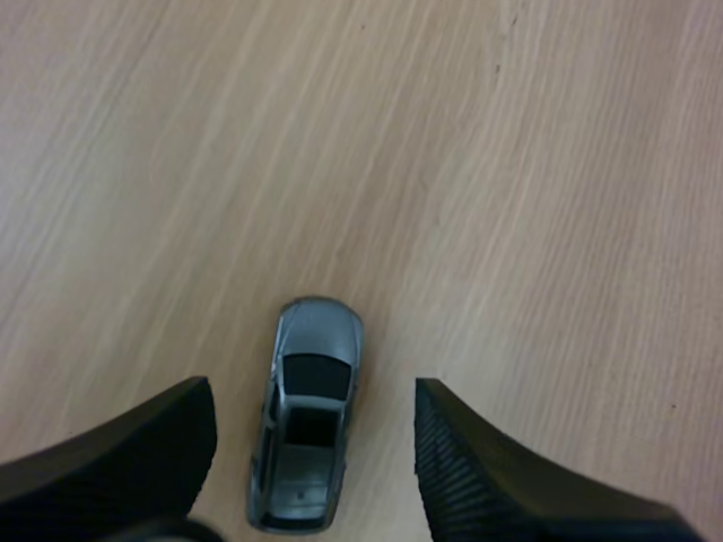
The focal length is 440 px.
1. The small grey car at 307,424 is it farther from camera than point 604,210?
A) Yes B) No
B)
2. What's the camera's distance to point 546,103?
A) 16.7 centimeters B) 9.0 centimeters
A)
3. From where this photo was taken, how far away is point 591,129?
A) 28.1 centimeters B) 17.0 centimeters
B)
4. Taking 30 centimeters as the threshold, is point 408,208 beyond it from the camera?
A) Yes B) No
B)
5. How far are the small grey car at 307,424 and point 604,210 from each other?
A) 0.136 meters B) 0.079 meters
A)
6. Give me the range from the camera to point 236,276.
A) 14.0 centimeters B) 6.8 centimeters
A)
